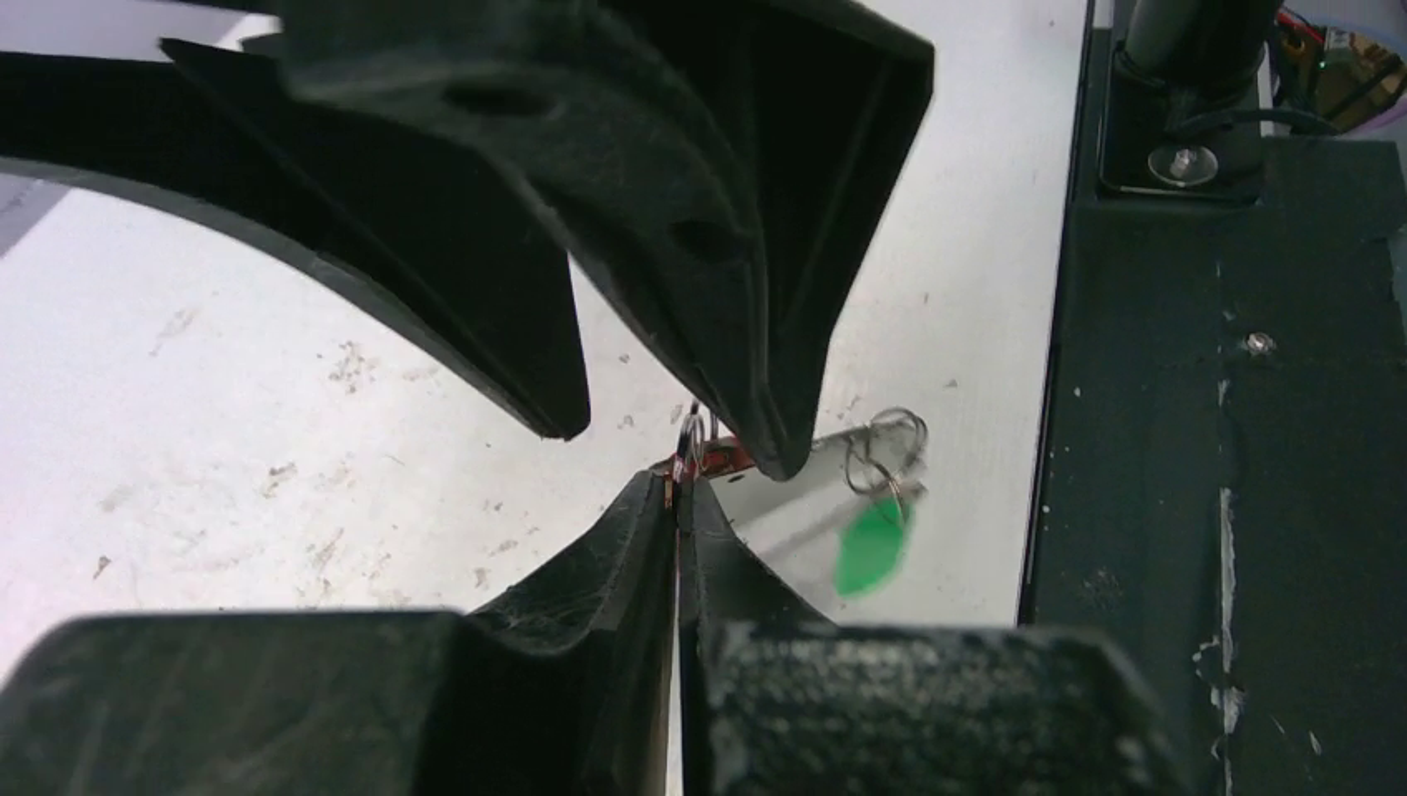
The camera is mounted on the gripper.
**A person stands in front of the camera, facing it. Which of their hands, left or right, is nearer to the black base plate at x=1230, y=499?**
left

**Could the gripper sweep through the whole right half of the photo and hit the part of the black base plate at x=1230, y=499?**
yes

